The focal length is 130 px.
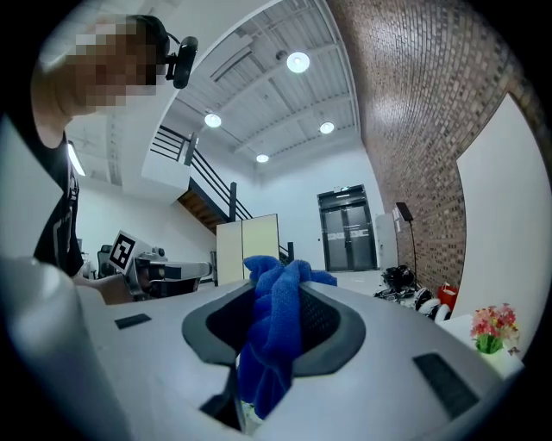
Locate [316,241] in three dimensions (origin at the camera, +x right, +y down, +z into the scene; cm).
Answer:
(164.0, 100.0, 515.4)

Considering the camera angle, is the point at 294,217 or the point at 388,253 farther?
the point at 294,217

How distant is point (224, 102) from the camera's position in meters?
3.58

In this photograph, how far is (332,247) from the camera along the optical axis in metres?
4.88

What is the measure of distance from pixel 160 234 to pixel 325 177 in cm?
627.1

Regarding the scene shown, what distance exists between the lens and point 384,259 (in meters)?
3.07

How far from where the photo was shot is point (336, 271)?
15.211ft

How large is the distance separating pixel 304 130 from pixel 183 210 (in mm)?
5792

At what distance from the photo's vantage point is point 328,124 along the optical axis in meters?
3.90

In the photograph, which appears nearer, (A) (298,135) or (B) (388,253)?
(B) (388,253)

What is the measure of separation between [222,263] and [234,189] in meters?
2.32

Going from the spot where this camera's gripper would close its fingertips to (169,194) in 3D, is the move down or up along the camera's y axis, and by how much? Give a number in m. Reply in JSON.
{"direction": "up", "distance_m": 0.634}

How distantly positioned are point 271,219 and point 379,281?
131.80 inches

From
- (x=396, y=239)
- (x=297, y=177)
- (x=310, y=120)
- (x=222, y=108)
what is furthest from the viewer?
(x=297, y=177)

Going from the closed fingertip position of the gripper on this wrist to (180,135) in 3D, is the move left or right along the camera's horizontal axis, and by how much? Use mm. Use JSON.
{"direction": "left", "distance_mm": 2464}

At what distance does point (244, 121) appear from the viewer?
4.53m

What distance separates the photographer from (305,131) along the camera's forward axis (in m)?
5.18

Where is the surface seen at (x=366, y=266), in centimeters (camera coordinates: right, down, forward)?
(333.9, 183.5, 410.1)

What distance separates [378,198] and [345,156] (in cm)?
221.8

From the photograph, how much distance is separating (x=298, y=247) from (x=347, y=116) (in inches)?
235.59

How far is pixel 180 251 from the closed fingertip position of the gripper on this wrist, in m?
4.52

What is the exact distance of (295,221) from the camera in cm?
569.5

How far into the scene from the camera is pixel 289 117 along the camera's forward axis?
14.365 feet

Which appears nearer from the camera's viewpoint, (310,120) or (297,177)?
(310,120)

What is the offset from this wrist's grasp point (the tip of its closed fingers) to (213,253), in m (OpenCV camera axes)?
(-2.222, 1.249, 4.190)

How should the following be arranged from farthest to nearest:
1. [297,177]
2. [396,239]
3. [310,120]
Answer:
[297,177] > [310,120] > [396,239]

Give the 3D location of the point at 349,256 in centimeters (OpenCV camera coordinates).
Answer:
(282.0, 149.7, 449.3)
